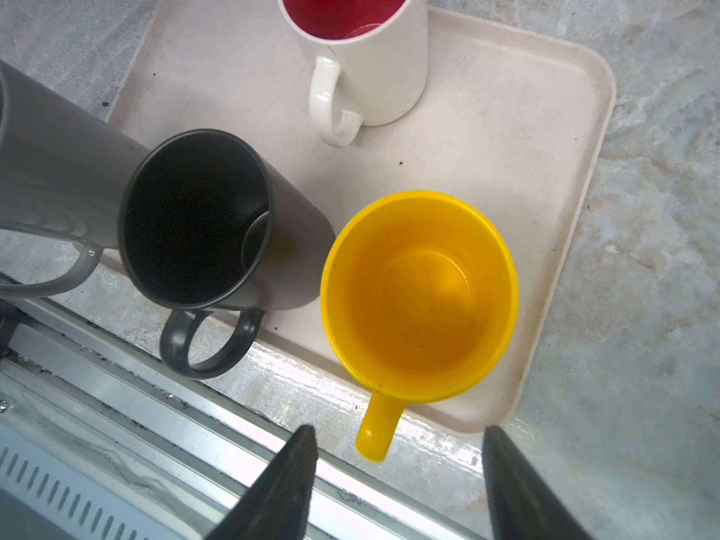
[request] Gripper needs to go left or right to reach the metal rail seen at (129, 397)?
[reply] Left.
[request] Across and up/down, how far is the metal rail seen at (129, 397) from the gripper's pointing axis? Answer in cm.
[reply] 21.2 centimetres to the left, then 10.7 centimetres down.
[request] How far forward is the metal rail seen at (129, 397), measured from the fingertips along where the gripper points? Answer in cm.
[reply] ~11.4 centimetres.
